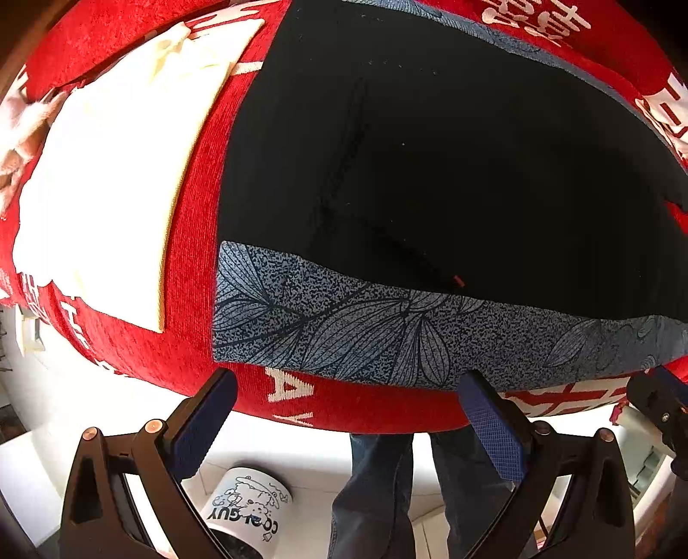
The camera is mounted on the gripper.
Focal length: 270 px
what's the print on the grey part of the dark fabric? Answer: It has a dark outlined leaf print.
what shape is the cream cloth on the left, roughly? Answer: It's roughly rectangular.
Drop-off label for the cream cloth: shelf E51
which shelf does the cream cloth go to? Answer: It goes to shelf E51.
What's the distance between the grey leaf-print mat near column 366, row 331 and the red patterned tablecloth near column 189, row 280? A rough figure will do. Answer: ~0.13 m
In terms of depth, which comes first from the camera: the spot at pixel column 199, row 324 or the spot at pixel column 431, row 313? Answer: The spot at pixel column 431, row 313
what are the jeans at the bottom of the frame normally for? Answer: wearing on the legs
